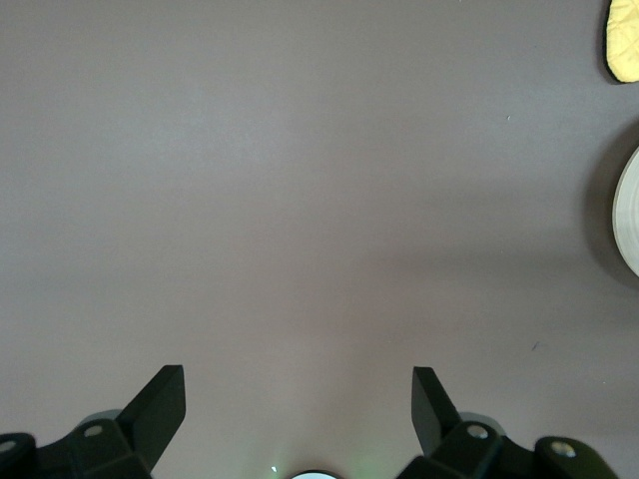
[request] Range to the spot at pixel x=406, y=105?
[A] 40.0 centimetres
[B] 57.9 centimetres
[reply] B
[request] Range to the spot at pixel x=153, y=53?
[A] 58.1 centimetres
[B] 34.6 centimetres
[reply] A
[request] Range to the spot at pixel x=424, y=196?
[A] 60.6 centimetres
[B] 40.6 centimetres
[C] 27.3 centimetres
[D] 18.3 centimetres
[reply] A
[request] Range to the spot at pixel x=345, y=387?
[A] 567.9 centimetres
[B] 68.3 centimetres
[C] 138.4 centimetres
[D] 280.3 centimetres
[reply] B
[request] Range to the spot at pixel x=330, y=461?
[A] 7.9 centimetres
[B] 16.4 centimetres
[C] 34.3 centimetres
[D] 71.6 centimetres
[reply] D
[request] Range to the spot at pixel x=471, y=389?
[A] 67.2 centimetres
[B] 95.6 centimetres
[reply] A
